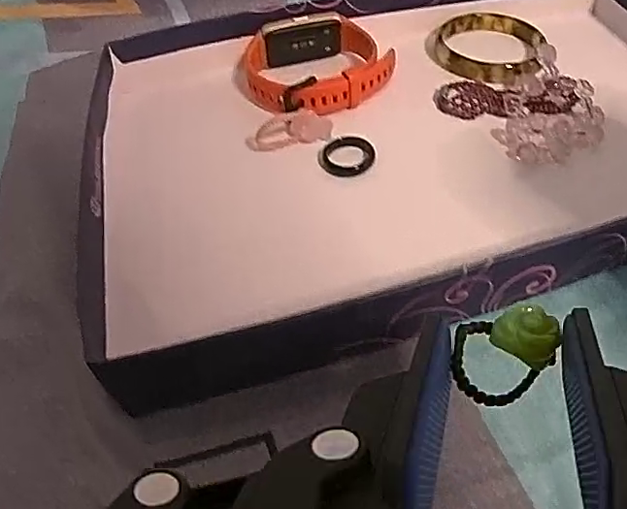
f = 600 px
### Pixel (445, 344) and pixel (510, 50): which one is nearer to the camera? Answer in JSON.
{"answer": "pixel (445, 344)"}

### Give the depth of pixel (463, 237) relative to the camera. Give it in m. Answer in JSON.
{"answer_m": 0.218}

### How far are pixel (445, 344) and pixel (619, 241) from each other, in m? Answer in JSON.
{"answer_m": 0.106}

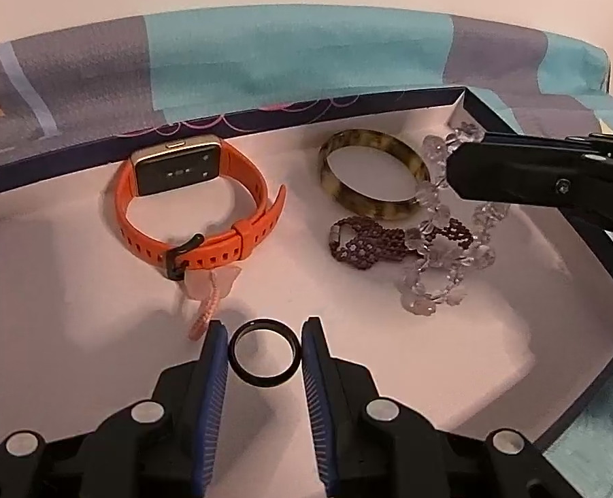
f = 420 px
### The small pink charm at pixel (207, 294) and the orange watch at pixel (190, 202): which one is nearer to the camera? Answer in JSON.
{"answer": "small pink charm"}

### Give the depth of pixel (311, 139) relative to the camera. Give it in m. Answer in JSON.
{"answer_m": 0.218}

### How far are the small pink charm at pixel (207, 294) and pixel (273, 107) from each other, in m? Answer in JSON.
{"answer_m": 0.097}

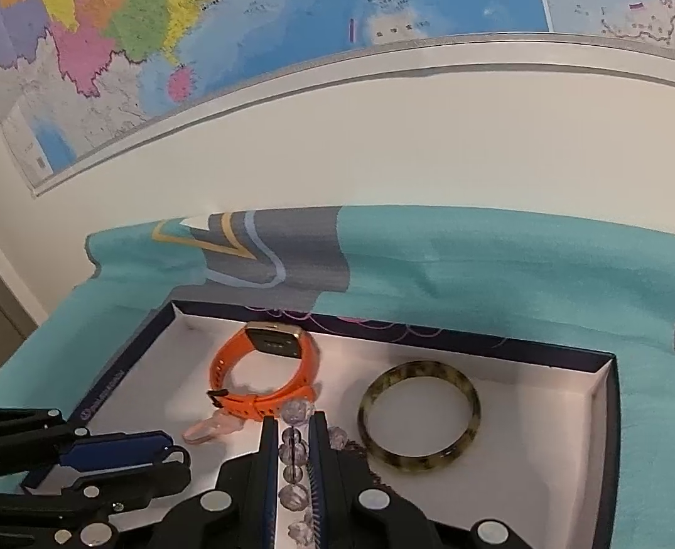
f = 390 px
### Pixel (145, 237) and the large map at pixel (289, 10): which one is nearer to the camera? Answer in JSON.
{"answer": "large map at pixel (289, 10)"}

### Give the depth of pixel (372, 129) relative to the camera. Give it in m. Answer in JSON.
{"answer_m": 0.247}

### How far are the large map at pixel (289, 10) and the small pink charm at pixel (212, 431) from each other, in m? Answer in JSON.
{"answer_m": 0.269}

